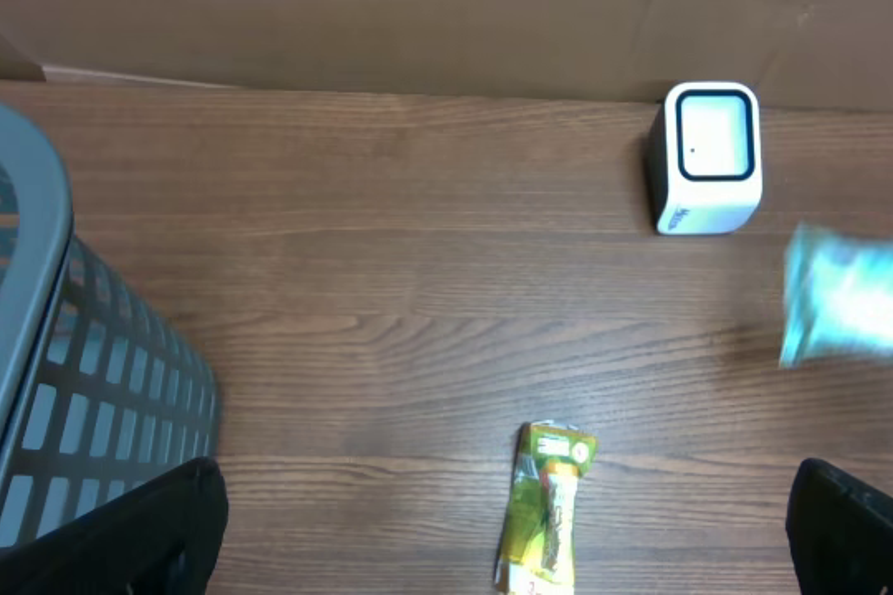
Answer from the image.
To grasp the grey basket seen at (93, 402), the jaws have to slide left.
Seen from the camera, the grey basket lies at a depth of 25.9 centimetres.
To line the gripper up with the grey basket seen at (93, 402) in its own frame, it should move 19.8 centimetres left and 8.7 centimetres down.
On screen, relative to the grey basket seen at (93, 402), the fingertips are lower.
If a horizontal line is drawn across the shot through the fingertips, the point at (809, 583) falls below it.
